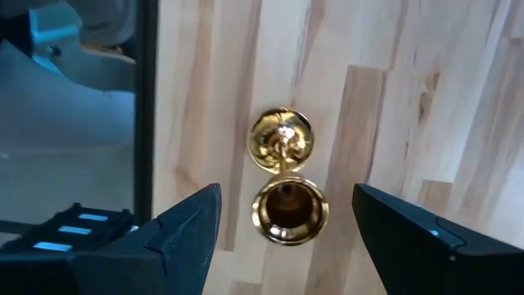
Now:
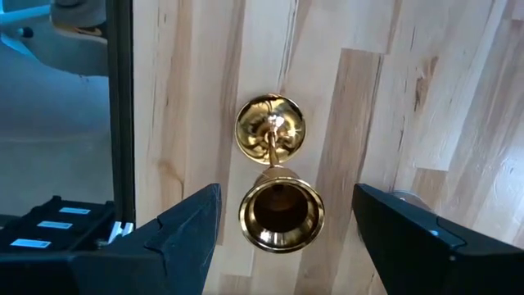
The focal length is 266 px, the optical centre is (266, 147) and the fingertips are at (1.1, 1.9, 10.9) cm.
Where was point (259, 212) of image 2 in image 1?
[270, 210]
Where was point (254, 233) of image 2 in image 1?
[265, 227]
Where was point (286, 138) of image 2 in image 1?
[295, 149]
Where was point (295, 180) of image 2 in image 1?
[302, 179]
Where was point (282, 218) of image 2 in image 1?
[290, 216]
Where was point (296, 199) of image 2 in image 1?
[303, 200]
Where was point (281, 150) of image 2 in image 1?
[290, 160]
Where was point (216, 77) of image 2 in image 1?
[231, 92]
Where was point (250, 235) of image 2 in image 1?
[261, 228]
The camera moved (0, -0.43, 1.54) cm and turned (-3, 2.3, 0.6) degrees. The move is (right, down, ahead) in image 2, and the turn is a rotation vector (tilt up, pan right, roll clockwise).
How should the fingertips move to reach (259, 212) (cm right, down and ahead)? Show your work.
In image 1: (270, 210)
Lens distortion: small
With the camera's turn undone = (270, 210) rotated by (3, -2.3, -0.6) degrees = (260, 195)
Disparity in y = 195 - 212 = -17 px
Pixels from centre = 195 - 147 = 48 px
Depth = (focal length × move down - pixels from centre × move ahead) / disparity = (266 × (-0.43) - 48 × 1.54) / (-17) = (-114.38 - 73.92) / (-17) = -188.3 / (-17) = 11.1 cm
Right of the camera = (x - centre x) × depth / focal length = (259 - 266) × 11.1 / 266 = -0.3 cm
Down from the camera = (y - centre y) × depth / focal length = (212 - 147) × 11.1 / 266 = 2.7 cm
From the fingertips = (right, down, depth) - fingertips = (-0.3, 2.7, 11.1) - (1.1, 1.9, 10.9) = (-1.4, 0.8, 0.2) cm
If I closed now, would that point be between the fingertips? yes
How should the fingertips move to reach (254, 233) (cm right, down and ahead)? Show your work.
In image 1: (265, 227)
Lens distortion: small
With the camera's turn undone = (265, 227) rotated by (3, -2.3, -0.6) degrees = (255, 212)
Disparity in y = 212 - 233 = -21 px
Pixels from centre = 212 - 147 = 65 px
Depth = (focal length × move down - pixels from centre × move ahead) / disparity = (266 × (-0.43) - 65 × 1.54) / (-21) = (-114.38 - 100.1) / (-21) = -214.48 / (-21) = 10.2 cm
Right of the camera = (x - centre x) × depth / focal length = (254 - 266) × 10.2 / 266 = -0.5 cm
Down from the camera = (y - centre y) × depth / focal length = (233 - 147) × 10.2 / 266 = 3.3 cm
From the fingertips = (right, down, depth) - fingertips = (-0.5, 3.3, 10.2) - (1.1, 1.9, 10.9) = (-1.6, 1.4, -0.7) cm
If I closed now, would that point be between the fingertips? maybe
